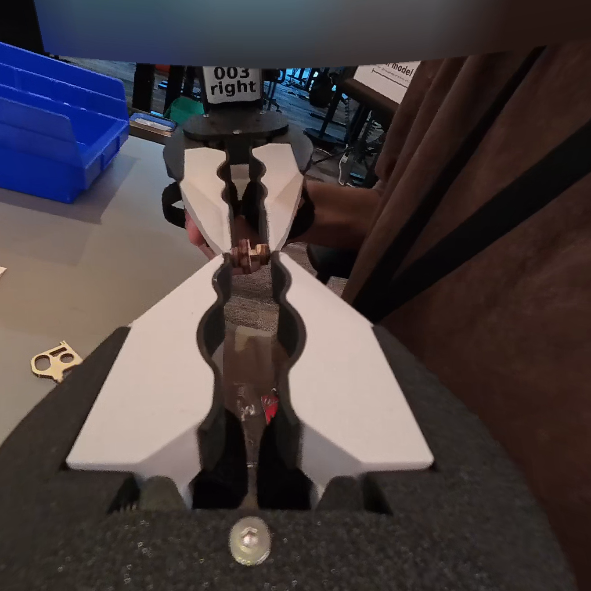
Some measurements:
Query: Estimate the camera's range to the tiny wooden gear assembly seen at (249, 255).
Result: The camera is 14.5 cm from the tiny wooden gear assembly seen at (249, 255).
Query: Range to the point at (12, 387)?
Result: Roughly 21.3 cm.
Query: Can you tell how far the point at (562, 532) is from the camera?
Result: It's roughly 16.3 cm from the lens.
Query: Looking at this photo, is the point at (567, 462) or the point at (147, 292) farther from where the picture was taken?
Result: The point at (147, 292) is the farther one.
Query: closer one? the point at (146, 430) / the point at (81, 86)
Result: Should be the point at (146, 430).
